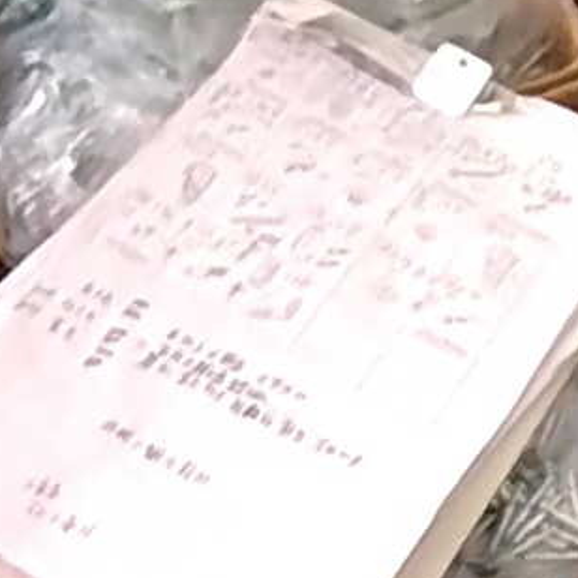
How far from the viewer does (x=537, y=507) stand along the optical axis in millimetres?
439

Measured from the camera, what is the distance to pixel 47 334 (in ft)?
1.566

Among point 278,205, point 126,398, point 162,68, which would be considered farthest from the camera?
point 162,68

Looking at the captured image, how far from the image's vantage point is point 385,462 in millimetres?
427

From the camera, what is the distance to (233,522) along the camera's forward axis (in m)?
0.420

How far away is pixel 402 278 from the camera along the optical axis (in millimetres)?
475

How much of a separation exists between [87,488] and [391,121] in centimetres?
22.6

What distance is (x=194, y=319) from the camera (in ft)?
1.554

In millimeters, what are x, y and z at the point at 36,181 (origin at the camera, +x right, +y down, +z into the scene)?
(-124, -52, 562)

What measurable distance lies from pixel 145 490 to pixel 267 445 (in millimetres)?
52

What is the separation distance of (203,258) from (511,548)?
18.9 centimetres

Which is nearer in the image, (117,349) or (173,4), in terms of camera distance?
(117,349)

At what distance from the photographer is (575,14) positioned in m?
0.579

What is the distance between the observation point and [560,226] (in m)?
0.482

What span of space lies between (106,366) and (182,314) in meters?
0.040

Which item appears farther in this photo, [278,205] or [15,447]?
[278,205]

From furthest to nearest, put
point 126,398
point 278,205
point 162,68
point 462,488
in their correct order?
point 162,68, point 278,205, point 126,398, point 462,488

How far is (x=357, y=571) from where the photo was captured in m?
0.393

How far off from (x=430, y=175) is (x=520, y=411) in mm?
126

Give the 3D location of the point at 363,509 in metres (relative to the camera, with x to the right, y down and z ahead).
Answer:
(0.028, 0.086, 0.412)

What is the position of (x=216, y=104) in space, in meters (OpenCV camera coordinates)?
(-0.033, -0.087, 0.536)
